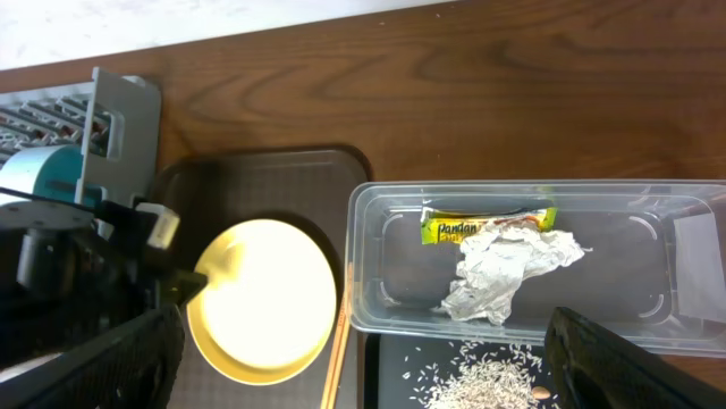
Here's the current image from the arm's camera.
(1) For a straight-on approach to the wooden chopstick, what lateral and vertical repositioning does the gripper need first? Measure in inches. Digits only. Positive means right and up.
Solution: (-1.0, -9.5)
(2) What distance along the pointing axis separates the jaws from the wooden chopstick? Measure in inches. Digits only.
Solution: 9.4
